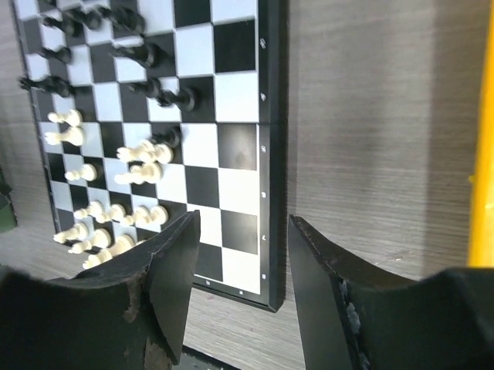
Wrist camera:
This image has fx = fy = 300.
Question: Measuring distance in pixels from the image's bottom edge, which of the white pawn located at (102, 239) or the black pawn located at (62, 54) is farther?
Answer: the black pawn

Question: If the black pawn located at (62, 54) were knocked straight sideways toward the closer of the photo's left and right edges, which edge would it head for, left or right?
Answer: left

